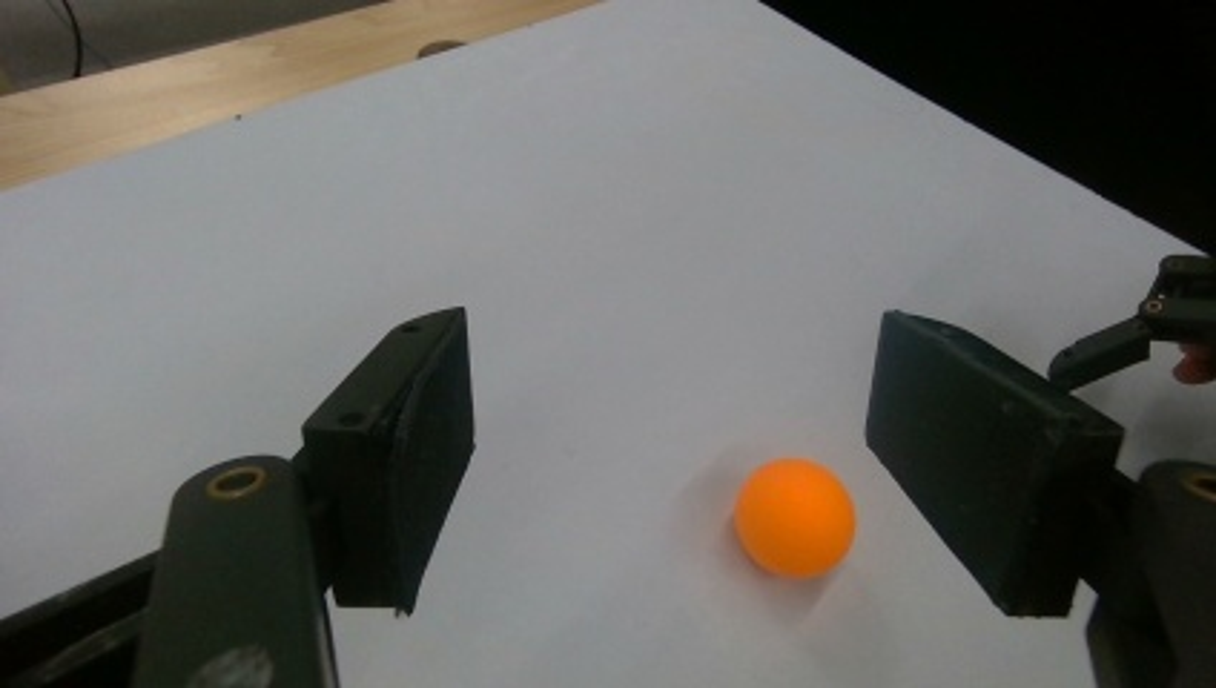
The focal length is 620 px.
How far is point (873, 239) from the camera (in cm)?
35.0
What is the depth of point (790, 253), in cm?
33.1
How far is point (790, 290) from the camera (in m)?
0.314
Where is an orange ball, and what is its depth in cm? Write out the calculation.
Location: (795, 520)
Edges: (735, 518), (853, 518)
Apparent size = 853 - 735 = 118 px
Physical size: about 3.8 cm
Depth = focal length * physical size / apparent size = 620 * 3.8 / 118 = 20.0 cm
